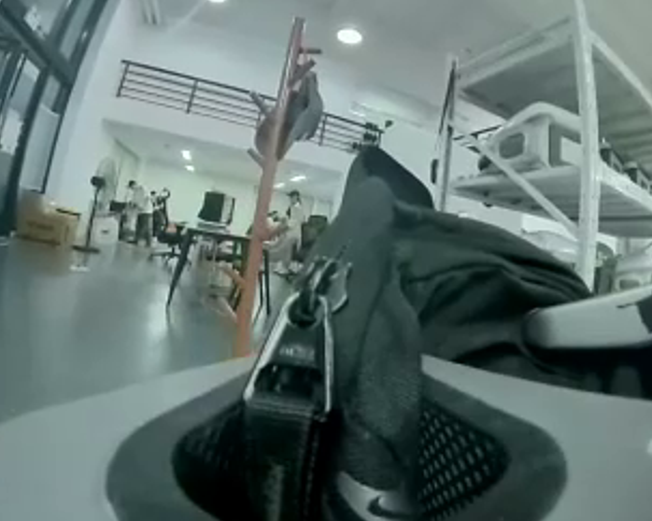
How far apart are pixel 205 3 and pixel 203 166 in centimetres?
318.8

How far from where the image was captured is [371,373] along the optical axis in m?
0.094

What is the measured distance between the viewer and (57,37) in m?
3.051

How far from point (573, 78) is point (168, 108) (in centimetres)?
646.0

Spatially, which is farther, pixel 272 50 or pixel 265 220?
pixel 272 50

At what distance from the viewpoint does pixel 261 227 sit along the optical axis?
2.426 ft

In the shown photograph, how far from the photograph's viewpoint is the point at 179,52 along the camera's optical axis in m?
5.261

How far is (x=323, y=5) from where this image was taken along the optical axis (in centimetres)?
452.8

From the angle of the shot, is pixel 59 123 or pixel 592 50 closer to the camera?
pixel 592 50

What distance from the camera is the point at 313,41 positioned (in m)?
5.641

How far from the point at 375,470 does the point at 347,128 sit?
23.747 feet

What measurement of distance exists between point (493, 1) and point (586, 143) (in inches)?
59.99

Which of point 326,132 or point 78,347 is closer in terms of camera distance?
point 78,347

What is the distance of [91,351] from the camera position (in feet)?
5.612

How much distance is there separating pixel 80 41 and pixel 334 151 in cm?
520.6

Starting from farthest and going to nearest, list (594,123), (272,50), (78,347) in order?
(272,50)
(78,347)
(594,123)

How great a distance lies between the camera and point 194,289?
3.555 m

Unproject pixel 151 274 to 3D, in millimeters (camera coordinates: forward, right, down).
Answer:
(3798, -2147, 229)

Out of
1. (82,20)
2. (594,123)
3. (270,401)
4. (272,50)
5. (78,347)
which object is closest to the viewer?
(270,401)

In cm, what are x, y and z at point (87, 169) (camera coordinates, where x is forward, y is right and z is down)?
(468.8, -411.5, -140.6)

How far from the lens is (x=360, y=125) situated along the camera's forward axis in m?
6.713

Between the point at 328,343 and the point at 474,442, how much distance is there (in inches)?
1.78

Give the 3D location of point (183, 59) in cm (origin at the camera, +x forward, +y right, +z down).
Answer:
(532.6, -287.8, -388.4)
